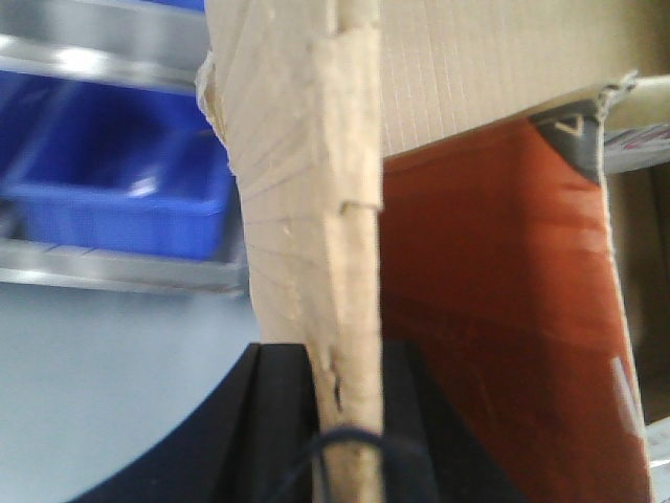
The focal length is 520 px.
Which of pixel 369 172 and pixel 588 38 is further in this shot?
pixel 588 38

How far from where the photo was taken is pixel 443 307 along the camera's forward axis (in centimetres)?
19.2

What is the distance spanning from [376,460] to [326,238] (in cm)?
3.4

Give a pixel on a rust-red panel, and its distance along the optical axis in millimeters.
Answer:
[492,314], 158 millimeters

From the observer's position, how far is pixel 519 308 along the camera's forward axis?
5.68 inches

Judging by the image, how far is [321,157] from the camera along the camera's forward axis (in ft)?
0.275

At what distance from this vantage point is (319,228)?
8.8 centimetres

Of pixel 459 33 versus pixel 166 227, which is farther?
pixel 166 227

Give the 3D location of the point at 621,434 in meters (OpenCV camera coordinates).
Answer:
(0.068, 0.047, 0.119)

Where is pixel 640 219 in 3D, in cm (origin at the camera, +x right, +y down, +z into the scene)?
(20.2, -0.6, 33.2)

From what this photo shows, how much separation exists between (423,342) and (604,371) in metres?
0.095

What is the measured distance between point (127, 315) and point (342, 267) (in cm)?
104.4

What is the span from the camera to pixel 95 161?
1.000 m

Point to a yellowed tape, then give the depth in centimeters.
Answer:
(350, 126), 8.0 centimeters

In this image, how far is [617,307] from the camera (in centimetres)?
11.6

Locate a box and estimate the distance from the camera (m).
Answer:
(292, 210), 0.109 m

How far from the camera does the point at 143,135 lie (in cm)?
101.6

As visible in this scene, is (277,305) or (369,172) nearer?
(369,172)

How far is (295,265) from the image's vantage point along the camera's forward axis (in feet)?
0.355

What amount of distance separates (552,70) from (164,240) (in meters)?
0.776
